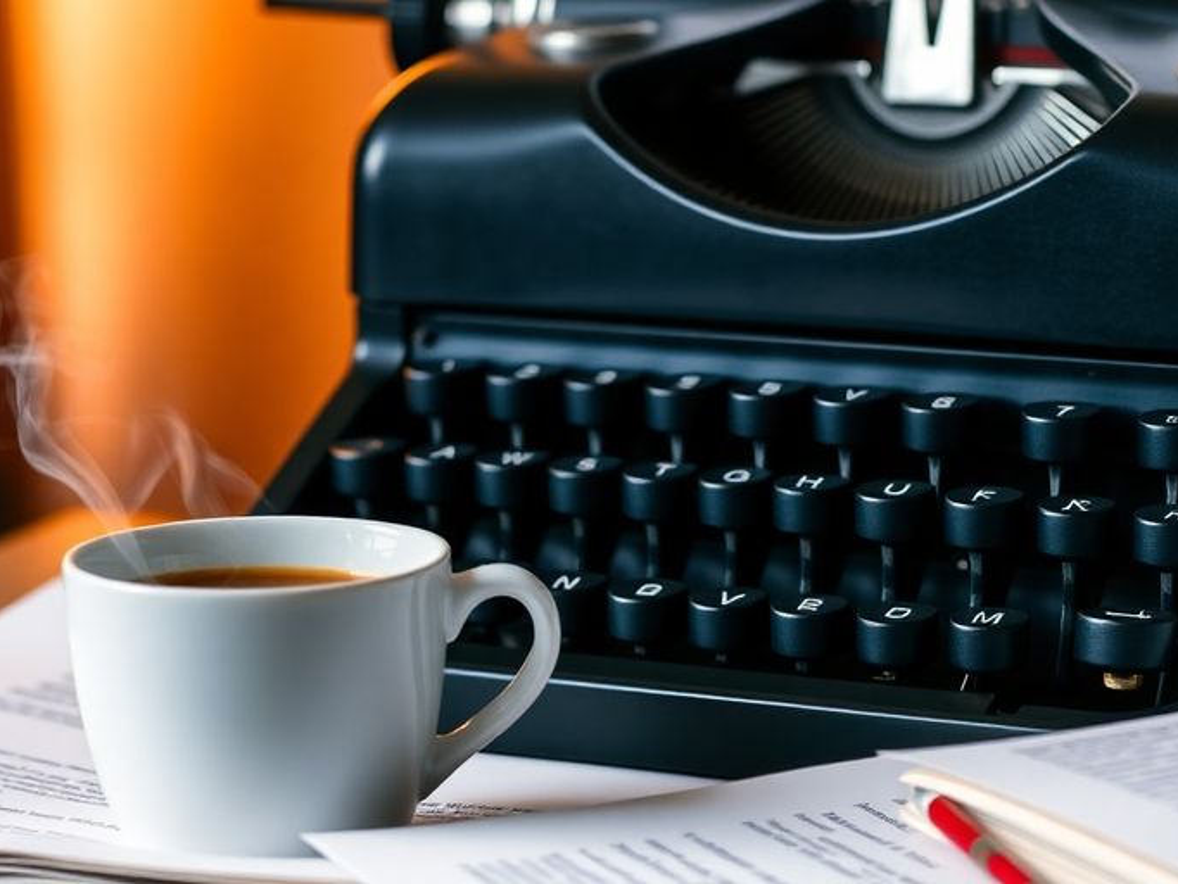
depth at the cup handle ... 736 mm
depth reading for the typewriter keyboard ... 820 mm
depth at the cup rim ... 689 mm
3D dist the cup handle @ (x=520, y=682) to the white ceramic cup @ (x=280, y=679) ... 66 mm
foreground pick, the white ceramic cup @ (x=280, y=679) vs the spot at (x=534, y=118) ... the white ceramic cup @ (x=280, y=679)
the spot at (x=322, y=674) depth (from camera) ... 697 mm
